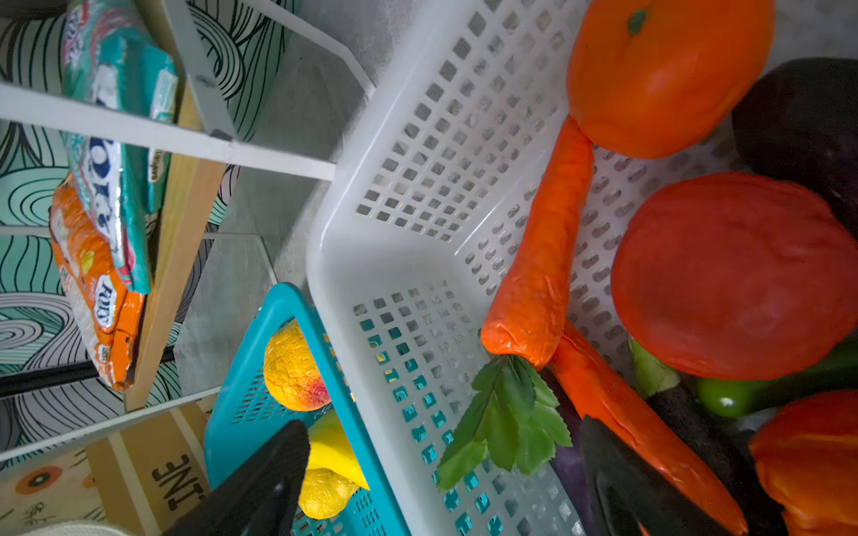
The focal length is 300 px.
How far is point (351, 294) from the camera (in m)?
0.174
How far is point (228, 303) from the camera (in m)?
0.544
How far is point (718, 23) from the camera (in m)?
0.100
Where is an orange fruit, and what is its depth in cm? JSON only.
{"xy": [668, 69], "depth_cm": 10.9}
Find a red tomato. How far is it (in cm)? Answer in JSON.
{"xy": [733, 278], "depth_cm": 9.8}
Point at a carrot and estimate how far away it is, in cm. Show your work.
Position in the image: (539, 259)
Endpoints: (513, 354), (593, 155)
Size in the image = sqrt((593 - 513)**2 + (354 - 155)**2) = 214 px
Real size ~ 11.0 cm
Distance from the camera = focal length * real size / size in the image = 300 * 11.0 / 214 = 15.4 cm
